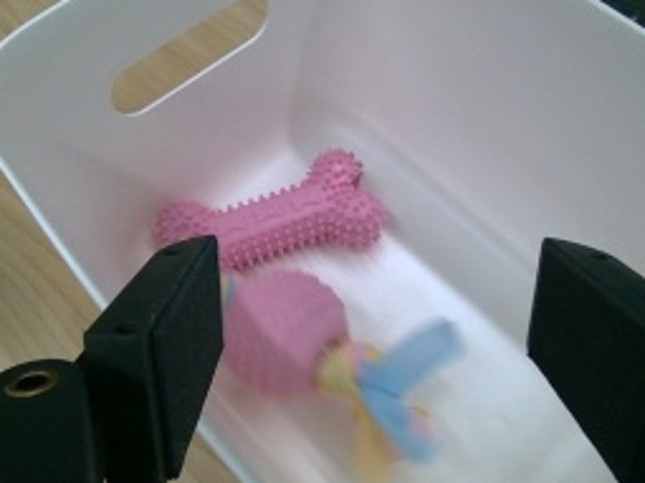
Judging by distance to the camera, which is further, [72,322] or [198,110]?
[72,322]

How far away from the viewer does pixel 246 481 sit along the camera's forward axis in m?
0.117

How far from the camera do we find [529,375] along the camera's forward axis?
0.881 ft

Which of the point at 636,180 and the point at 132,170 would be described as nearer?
the point at 636,180

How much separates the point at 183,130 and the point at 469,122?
0.453 ft

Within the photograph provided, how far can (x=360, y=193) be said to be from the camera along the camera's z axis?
286mm

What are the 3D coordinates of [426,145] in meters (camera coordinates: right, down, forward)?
(0.057, -0.052, 0.301)

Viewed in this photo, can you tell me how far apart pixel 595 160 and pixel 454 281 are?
0.318ft

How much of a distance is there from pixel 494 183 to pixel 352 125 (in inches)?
3.65

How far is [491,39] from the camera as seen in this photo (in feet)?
0.745

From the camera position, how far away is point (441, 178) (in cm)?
30.6

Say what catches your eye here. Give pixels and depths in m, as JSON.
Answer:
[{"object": "slot handle", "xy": [188, 54], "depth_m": 0.371}, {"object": "pink spiked bone toy", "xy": [271, 221], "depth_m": 0.281}, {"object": "pink ball toy", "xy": [287, 335], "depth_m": 0.236}]

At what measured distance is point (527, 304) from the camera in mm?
281

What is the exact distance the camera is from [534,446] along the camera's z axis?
0.254 meters

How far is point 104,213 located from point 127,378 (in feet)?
0.664

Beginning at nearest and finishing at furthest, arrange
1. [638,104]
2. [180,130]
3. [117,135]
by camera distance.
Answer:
[638,104]
[117,135]
[180,130]

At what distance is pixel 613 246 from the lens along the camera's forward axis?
23.9 cm

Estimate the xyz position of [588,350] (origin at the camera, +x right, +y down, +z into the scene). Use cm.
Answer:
(4.1, 1.7, 8.2)
